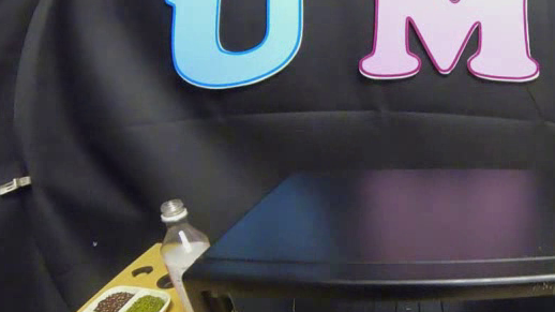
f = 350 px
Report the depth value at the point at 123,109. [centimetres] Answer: About 73.7 cm.
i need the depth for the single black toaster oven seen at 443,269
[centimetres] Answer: About 15.8 cm.
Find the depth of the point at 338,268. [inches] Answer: About 7.1 in.
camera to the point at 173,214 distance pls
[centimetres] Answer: About 35.9 cm.
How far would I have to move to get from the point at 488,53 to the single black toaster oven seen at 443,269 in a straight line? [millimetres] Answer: About 580 mm.
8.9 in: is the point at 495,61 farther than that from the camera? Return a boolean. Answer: True
